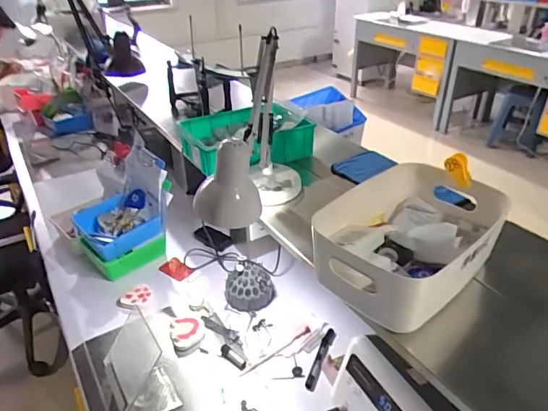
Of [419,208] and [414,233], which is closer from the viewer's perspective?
[414,233]

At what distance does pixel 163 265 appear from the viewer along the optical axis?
1073 millimetres

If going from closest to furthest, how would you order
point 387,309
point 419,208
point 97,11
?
1. point 387,309
2. point 419,208
3. point 97,11

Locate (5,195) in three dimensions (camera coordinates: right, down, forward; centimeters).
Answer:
(-151.0, -5.5, 245.2)

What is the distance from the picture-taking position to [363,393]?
0.69 meters

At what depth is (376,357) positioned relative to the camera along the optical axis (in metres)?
0.69

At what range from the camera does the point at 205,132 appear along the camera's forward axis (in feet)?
3.58

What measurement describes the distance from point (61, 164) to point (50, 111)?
379 mm

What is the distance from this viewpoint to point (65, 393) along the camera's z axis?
5.581 ft

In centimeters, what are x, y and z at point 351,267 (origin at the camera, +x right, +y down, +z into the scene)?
(10.9, 8.6, 60.9)

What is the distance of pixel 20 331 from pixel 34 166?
2.285ft

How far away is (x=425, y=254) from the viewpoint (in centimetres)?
70.0

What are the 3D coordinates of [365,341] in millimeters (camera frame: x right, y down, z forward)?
(149, 221, 710)

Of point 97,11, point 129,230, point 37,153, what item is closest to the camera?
point 129,230

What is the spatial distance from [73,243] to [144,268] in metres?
0.23

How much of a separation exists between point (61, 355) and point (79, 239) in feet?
3.07

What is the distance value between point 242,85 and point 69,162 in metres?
0.69

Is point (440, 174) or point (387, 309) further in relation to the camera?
point (440, 174)

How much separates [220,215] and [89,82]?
1409 millimetres

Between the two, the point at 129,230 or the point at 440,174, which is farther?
the point at 129,230

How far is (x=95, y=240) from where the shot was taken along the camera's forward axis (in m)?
1.02

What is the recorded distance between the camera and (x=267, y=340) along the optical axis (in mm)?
897

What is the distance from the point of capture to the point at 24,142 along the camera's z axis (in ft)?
5.39
